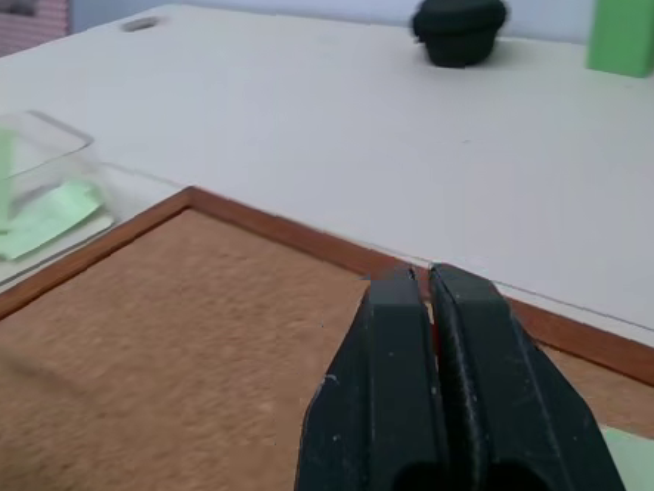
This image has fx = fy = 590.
If you measured straight from the spot at pixel (219, 438) to the spot at pixel (9, 273) with a ruler, what would you get? Answer: roughly 19 cm
If you measured straight from the spot at pixel (315, 353) to the spot at pixel (507, 263) with a ruler, what would you get? Answer: roughly 11 cm
If you measured straight from the spot at pixel (458, 429) to the spot at pixel (549, 272) with a ruler, what would you get? Answer: roughly 23 cm
What depth would a depth sensor at the camera report for the spot at pixel (315, 353)? Answer: roughly 24 cm
Which one is more in the foreground, the spot at pixel (9, 273) or the spot at pixel (458, 429)? Answer: the spot at pixel (458, 429)
depth of the spot at pixel (219, 438) Answer: roughly 21 cm
Find the depth of the spot at pixel (507, 263). Answer: roughly 29 cm
